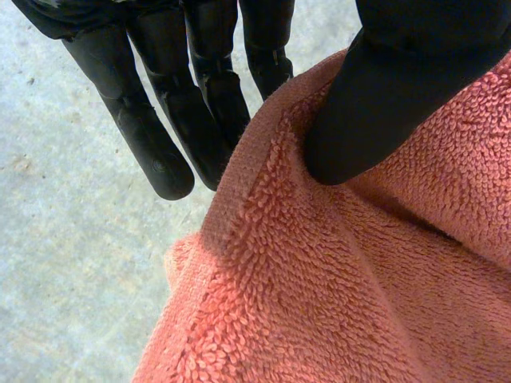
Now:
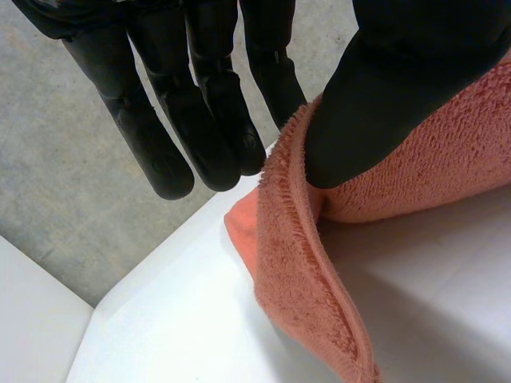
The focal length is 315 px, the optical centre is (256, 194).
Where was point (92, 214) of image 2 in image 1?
[88, 345]
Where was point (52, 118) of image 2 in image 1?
[29, 251]
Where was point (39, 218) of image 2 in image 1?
[26, 367]
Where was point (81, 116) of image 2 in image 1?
[61, 241]
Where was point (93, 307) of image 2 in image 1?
out of view
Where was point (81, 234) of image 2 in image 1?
[79, 372]
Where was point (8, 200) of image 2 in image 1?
out of view
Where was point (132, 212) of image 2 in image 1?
[132, 332]
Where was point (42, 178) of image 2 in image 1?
[25, 320]
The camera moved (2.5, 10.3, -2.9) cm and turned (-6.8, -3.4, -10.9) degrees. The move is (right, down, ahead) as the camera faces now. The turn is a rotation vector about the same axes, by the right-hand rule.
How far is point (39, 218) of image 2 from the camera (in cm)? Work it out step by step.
Match in image 1: (26, 367)
Lens distortion: small
Without the rotation = (26, 367) rotated by (6.8, 3.4, 10.9) degrees = (41, 276)
Disparity in y = 276 - 218 = 58 px
Pixels from centre = 276 - 194 = 82 px
Depth = (focal length * move down - pixels from centre * move ahead) / disparity = (315 * 10.3 - 82 * (-2.9)) / 58 = (3244.5 - (-237.8)) / 58 = 3482.3 / 58 = 60.0 cm
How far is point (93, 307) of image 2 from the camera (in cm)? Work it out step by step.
Match in image 1: out of view, so can't triangulate
Depth by eye: about 64.5 cm
